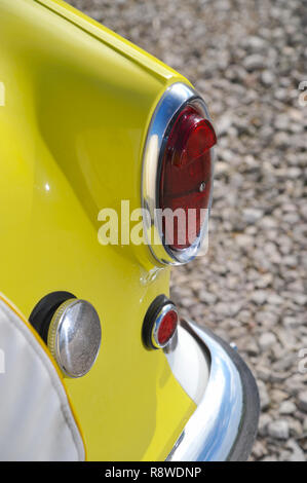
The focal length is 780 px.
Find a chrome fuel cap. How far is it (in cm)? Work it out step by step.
Position in the image: (74, 337)
Edge pixels: (74, 376), (75, 298)
Apparent size = sqrt((75 - 74)**2 + (376 - 298)**2) = 78 px
True size ~ 6.8 cm
Depth = focal length * true size / apparent size = 780 * 6.8 / 78 = 68.0 cm
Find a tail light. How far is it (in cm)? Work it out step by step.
Position in the image: (178, 176)
Edge pixels: (174, 262), (182, 85)
Apparent size = sqrt((182 - 174)**2 + (262 - 85)**2) = 177 px
True size ~ 16.1 cm
Depth = focal length * true size / apparent size = 780 * 16.1 / 177 = 70.9 cm
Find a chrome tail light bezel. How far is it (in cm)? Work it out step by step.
Position in the image: (153, 173)
Edge pixels: (163, 263), (171, 84)
Apparent size = sqrt((171 - 163)**2 + (263 - 84)**2) = 179 px
True size ~ 15.8 cm
Depth = focal length * true size / apparent size = 780 * 15.8 / 179 = 68.8 cm
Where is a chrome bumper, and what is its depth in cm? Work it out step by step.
Position in the image: (216, 401)
Edge pixels: (206, 329), (223, 460)
Apparent size = sqrt((223 - 206)**2 + (460 - 329)**2) = 132 px
True size ~ 14.5 cm
Depth = focal length * true size / apparent size = 780 * 14.5 / 132 = 85.7 cm
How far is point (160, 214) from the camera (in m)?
0.72
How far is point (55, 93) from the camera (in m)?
0.69
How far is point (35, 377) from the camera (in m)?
0.65
